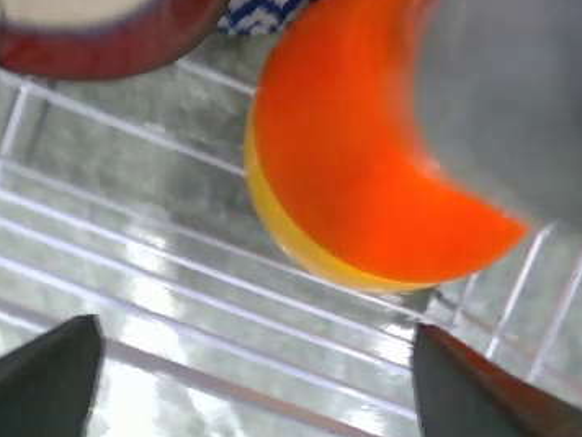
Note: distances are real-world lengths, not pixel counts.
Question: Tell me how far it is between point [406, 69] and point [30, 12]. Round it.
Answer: 13 cm

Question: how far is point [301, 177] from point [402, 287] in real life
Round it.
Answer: 5 cm

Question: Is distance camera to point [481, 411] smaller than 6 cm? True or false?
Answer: False

